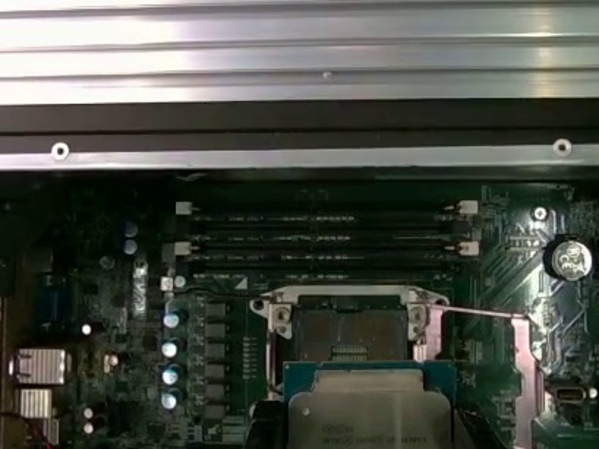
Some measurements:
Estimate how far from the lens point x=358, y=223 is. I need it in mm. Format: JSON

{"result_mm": 300}

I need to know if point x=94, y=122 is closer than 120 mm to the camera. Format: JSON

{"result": false}

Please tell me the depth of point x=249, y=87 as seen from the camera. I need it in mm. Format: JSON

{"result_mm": 327}

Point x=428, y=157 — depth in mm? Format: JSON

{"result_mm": 153}

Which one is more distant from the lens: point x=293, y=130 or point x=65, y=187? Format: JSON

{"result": "point x=65, y=187"}

